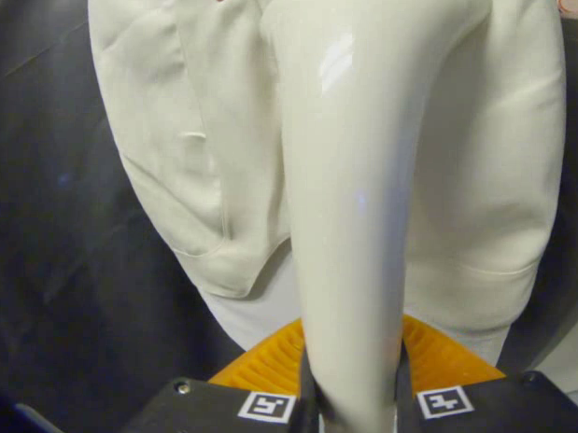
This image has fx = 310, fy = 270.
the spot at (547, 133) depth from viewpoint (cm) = 10
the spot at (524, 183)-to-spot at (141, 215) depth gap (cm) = 35
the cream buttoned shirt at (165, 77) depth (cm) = 20
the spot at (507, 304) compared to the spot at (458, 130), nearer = spot at (458, 130)
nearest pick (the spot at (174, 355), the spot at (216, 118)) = spot at (216, 118)
